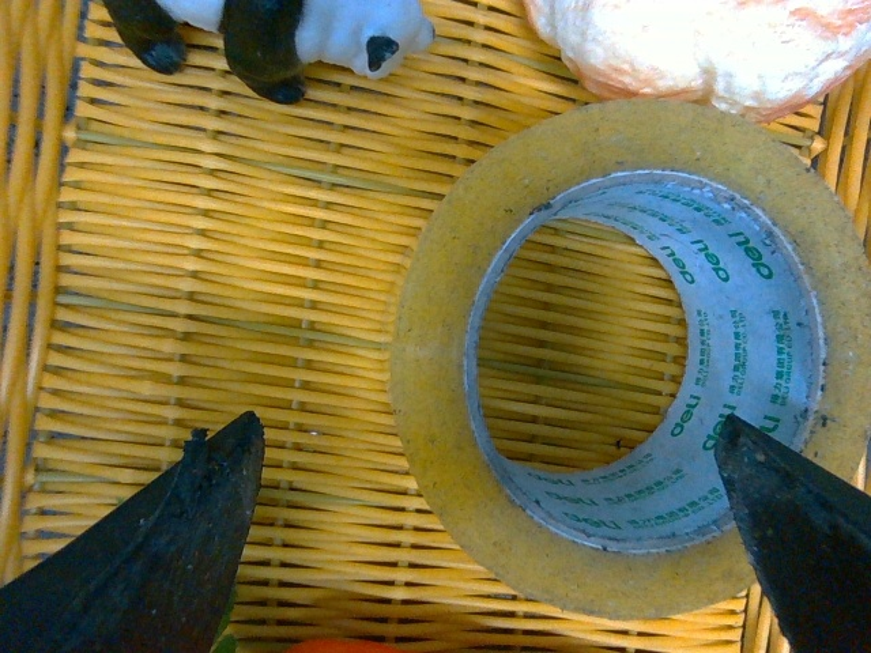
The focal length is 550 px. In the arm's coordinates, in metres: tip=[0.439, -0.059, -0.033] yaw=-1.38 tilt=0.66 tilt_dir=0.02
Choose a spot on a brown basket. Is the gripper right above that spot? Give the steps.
Brown basket: at (207, 271)
Spot straight below the gripper: (480, 431)
Gap right in the image ≈ -0.067 m
Gap up in the image ≈ 0.039 m
Image right, in the arm's axes = (cos(yaw), sin(yaw)) = (cos(-1.38), sin(-1.38)) = (0.190, -0.982)
Image up, in the arm's axes = (-sin(yaw), cos(yaw)) = (0.982, 0.190)
Move = gap right · image right + gap up · image up = -0.067 · (0.190, -0.982) + 0.039 · (0.982, 0.190) = (0.026, 0.073) m
Target = tip + move = (0.439, -0.059) + (0.026, 0.073) = (0.465, 0.014) m
Distance to move = √(0.026² + 0.073²) = 0.077 m
Lined up (within 0.02 m)? 0.077 ≥ 0.02, so no
